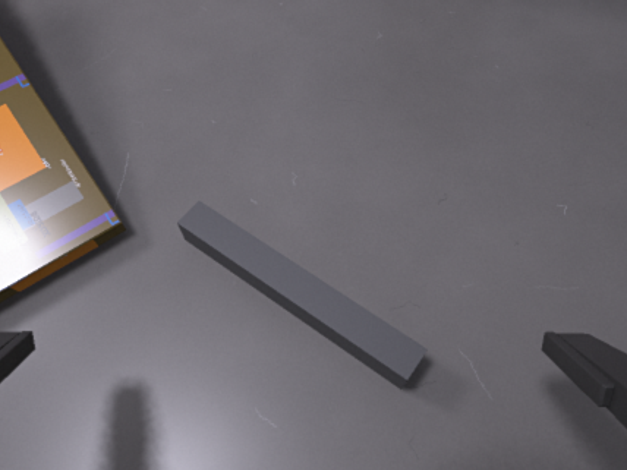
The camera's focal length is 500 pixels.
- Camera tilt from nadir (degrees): 31°
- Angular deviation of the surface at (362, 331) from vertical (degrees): 90°
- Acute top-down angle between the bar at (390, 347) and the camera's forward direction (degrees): 53°
